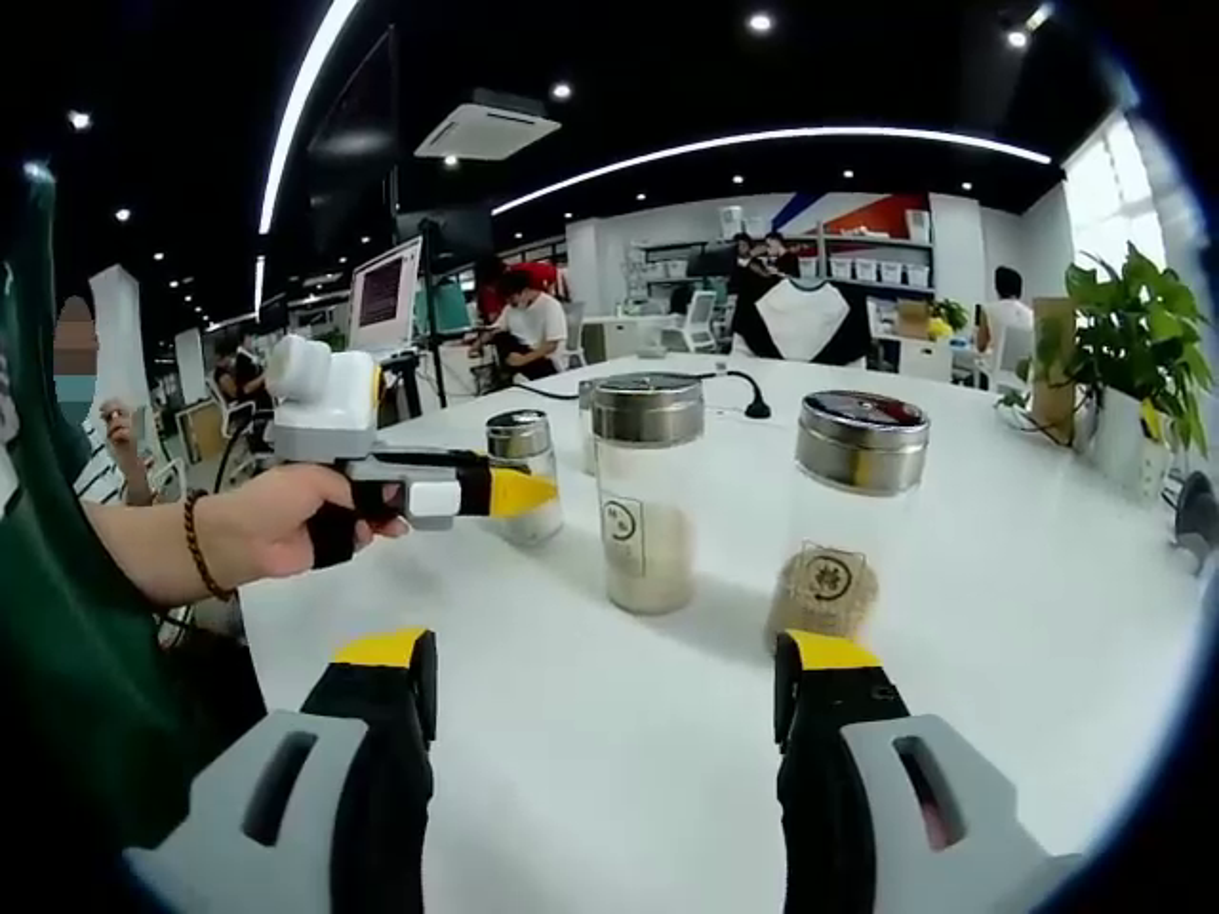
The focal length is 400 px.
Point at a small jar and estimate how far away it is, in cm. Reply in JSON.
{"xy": [644, 414], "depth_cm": 16.9}
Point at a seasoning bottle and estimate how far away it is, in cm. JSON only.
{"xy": [861, 442], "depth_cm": 11.1}
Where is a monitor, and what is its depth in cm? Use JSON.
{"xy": [387, 280], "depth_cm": 74.8}
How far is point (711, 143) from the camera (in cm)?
290.9
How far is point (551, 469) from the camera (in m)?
0.28
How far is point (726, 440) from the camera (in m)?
0.45
